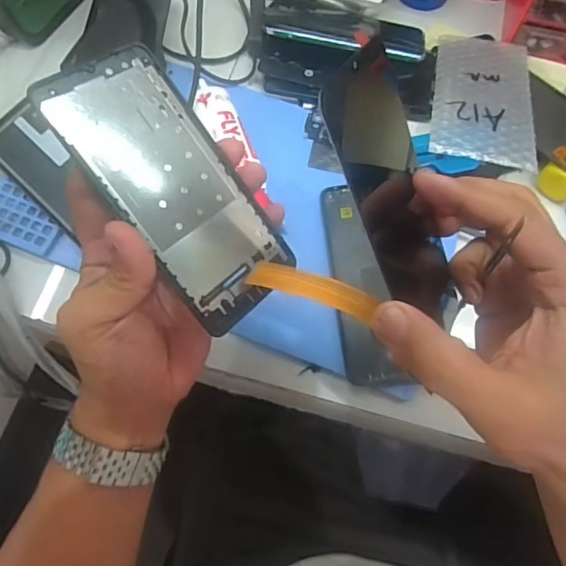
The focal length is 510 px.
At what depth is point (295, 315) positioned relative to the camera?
0.402 m

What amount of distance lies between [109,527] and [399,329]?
21.9 centimetres

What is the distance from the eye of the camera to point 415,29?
501 mm

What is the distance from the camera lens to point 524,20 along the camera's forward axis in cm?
46.7

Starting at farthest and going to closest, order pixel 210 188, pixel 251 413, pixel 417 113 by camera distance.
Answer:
1. pixel 251 413
2. pixel 417 113
3. pixel 210 188

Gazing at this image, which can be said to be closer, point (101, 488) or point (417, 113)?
point (101, 488)

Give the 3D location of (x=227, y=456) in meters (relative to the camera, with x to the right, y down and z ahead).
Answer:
(-0.056, 0.175, 0.534)

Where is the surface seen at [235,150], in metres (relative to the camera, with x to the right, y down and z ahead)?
(-0.029, -0.080, 0.302)

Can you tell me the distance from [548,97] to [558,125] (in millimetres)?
45

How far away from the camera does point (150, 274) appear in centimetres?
26.9

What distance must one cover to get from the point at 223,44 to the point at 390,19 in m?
0.178

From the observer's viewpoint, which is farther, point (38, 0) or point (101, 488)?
point (38, 0)

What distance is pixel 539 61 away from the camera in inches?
19.27

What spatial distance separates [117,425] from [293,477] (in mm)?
277

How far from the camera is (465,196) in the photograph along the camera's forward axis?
8.90 inches

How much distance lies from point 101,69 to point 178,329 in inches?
6.09

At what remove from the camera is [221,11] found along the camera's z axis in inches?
20.87

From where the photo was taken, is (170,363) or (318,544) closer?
(170,363)

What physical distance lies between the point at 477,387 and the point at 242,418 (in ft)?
1.282

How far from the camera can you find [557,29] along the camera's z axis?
1.575ft

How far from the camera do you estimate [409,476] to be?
103.9 centimetres

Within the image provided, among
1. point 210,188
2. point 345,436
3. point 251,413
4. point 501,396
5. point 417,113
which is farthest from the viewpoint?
point 345,436

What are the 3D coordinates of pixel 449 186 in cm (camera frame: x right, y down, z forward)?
(7.8, -4.5, 22.9)
